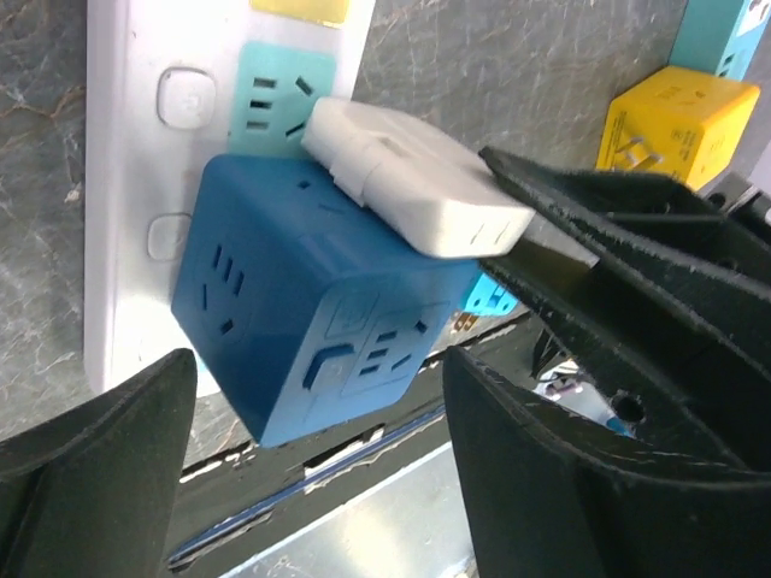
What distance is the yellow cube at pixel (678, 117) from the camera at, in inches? 11.9 in
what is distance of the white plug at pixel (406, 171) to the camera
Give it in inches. 5.4 in
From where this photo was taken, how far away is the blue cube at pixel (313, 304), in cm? 12.1 cm
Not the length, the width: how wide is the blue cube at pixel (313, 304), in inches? 3.3 in
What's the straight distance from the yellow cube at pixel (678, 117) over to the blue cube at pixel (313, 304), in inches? 11.7 in
